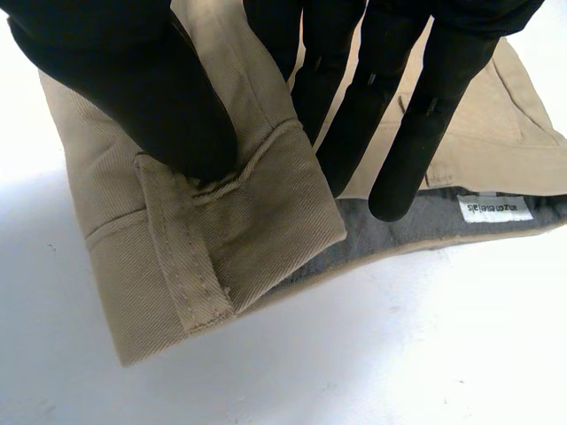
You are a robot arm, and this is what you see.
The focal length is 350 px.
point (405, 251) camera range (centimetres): 17.7
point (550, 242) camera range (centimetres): 22.8
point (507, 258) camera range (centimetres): 20.8
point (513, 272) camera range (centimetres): 20.6
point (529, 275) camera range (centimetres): 21.1
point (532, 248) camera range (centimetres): 22.0
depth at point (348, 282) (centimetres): 15.7
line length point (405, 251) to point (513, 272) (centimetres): 8.3
